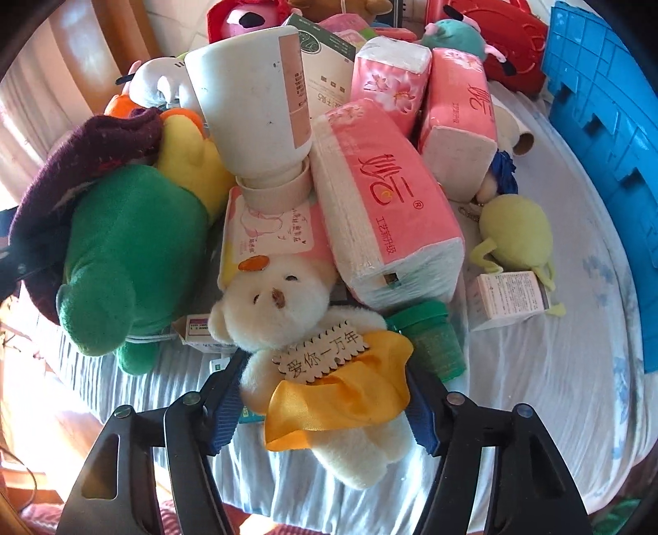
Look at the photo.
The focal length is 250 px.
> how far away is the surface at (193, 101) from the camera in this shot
around 15.1 centimeters
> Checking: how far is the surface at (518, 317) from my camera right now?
around 12.9 centimeters
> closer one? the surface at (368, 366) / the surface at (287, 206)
the surface at (368, 366)
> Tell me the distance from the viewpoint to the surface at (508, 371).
around 13.3 centimeters
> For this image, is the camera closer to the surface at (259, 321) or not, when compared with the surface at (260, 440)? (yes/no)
yes
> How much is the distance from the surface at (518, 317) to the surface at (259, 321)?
around 15.5 centimeters
